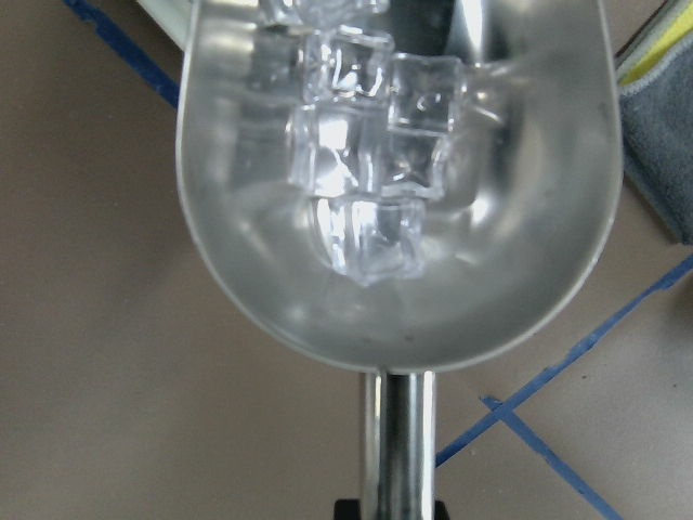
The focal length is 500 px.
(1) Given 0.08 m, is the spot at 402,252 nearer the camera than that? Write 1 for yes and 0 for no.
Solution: 0
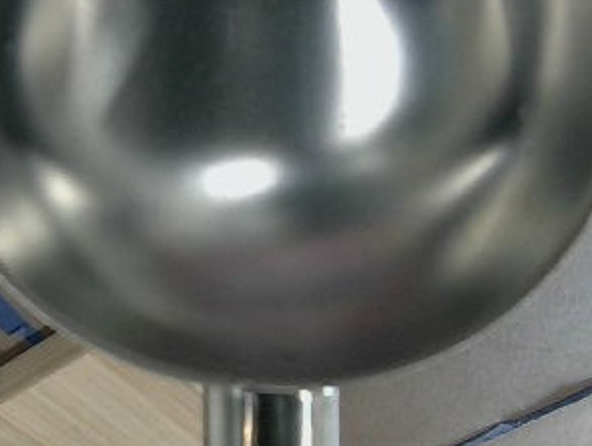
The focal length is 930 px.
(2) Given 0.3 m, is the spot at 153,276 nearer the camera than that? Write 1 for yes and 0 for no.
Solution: 1
